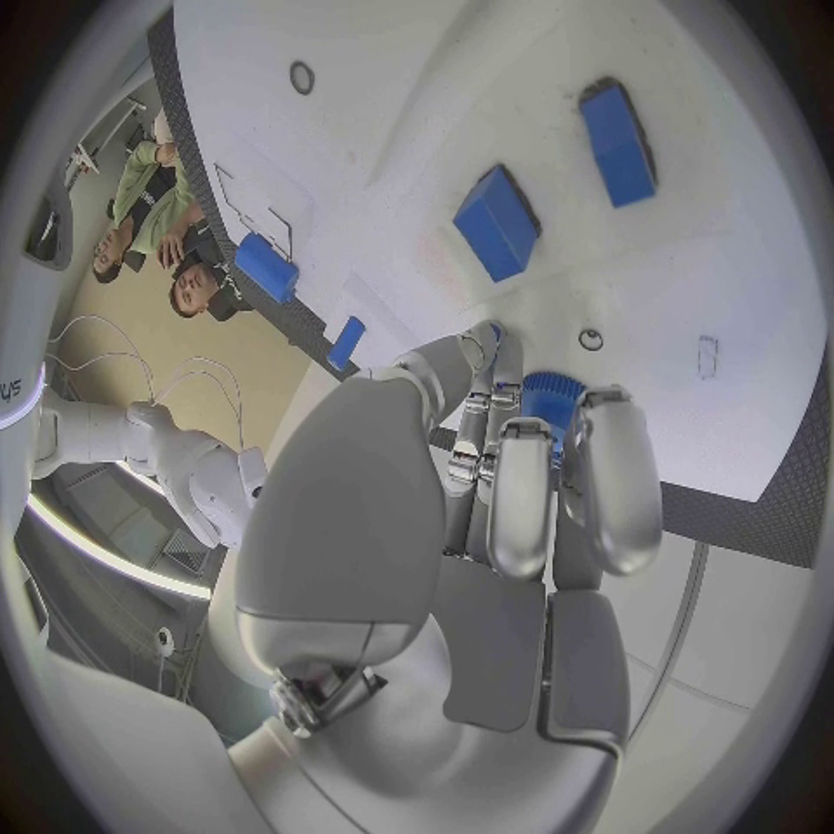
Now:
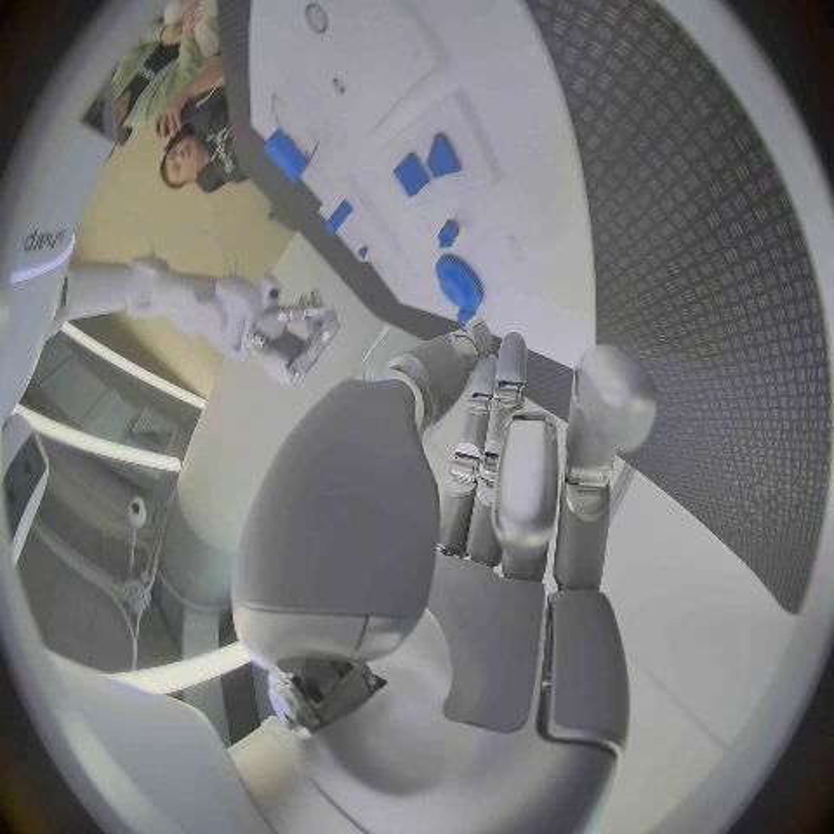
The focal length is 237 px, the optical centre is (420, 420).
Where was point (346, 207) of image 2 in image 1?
[356, 325]
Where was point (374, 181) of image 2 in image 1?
[395, 273]
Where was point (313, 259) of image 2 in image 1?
[333, 381]
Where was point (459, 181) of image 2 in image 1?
[628, 226]
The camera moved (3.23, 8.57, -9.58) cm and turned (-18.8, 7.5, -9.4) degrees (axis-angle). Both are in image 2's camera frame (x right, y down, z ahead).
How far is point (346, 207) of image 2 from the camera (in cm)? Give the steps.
In image 1: (356, 325)
Lens distortion: too large to triangulate
Estimated depth ≈ 24.0 cm
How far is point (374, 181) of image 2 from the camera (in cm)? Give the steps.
In image 1: (395, 273)
Lens distortion: too large to triangulate
Estimated depth ≈ 19.4 cm
